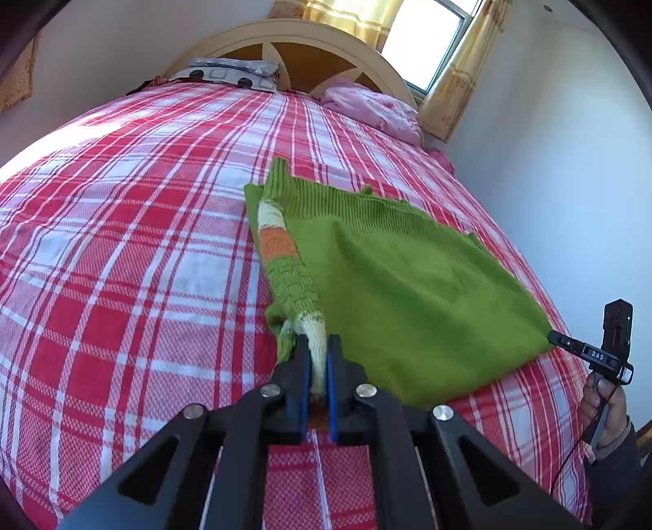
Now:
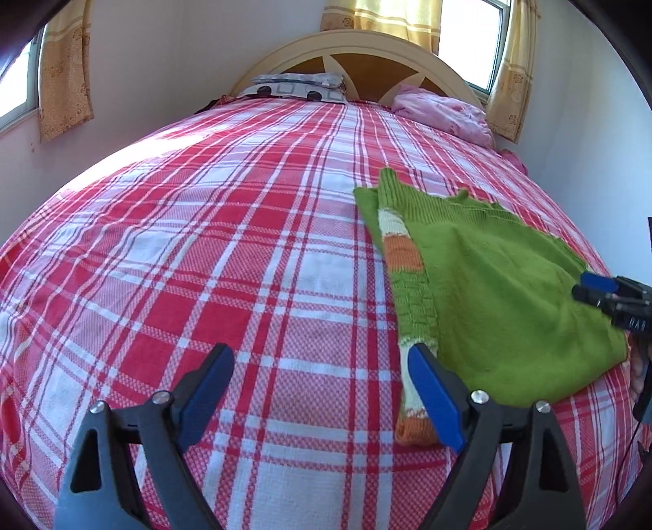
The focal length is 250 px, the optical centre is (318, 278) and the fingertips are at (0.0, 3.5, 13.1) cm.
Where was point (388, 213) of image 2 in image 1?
[267, 206]
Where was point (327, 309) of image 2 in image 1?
[196, 312]
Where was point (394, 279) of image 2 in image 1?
[268, 279]
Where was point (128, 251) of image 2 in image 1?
[35, 252]
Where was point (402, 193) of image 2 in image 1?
[289, 185]
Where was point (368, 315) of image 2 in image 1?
[237, 318]
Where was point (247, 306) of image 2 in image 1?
[127, 309]
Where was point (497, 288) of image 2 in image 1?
[378, 284]
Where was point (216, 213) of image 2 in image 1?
[112, 212]
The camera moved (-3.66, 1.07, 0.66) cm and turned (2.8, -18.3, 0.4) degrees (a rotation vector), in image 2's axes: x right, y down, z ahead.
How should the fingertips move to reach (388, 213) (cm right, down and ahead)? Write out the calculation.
Match in image 1: (267, 206)
Lens distortion: too large to triangulate
Depth by eye ≈ 20.6 cm
Right of the camera ≈ 6.0 cm
Down from the camera ≈ -5.6 cm
Offset = (right, down, depth) - fingertips = (6.0, -5.6, 20.6) - (0.0, 3.5, 13.1) = (6.0, -9.1, 7.5) cm
Between the fingers? no
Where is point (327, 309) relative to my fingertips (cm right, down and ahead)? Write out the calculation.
Match in image 1: (196, 312)
Lens distortion: too large to triangulate
Depth by eye ≈ 16.9 cm
Right of the camera = (x - centre x) × depth / focal length = (327 - 318) × 16.9 / 250 = 0.6 cm
Down from the camera = (y - centre y) × depth / focal length = (309 - 278) × 16.9 / 250 = 2.1 cm
Offset = (right, down, depth) - fingertips = (0.6, 2.1, 16.9) - (0.0, 3.5, 13.1) = (0.6, -1.4, 3.8) cm
Between the fingers? no
